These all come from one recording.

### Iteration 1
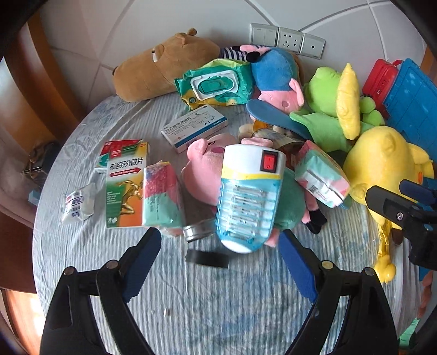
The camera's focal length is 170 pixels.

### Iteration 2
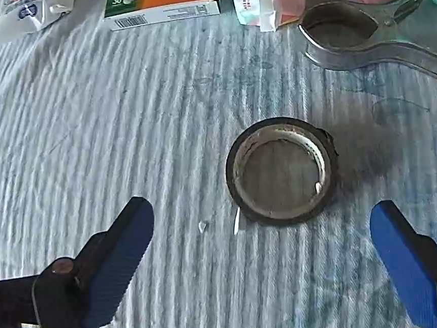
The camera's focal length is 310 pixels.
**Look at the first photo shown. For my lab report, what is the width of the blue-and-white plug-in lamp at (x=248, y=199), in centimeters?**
Approx. 6.2 centimeters.

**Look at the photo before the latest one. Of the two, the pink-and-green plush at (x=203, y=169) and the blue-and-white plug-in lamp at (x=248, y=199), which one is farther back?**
The pink-and-green plush.

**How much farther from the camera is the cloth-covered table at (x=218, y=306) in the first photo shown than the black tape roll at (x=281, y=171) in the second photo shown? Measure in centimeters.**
2.8 centimeters.

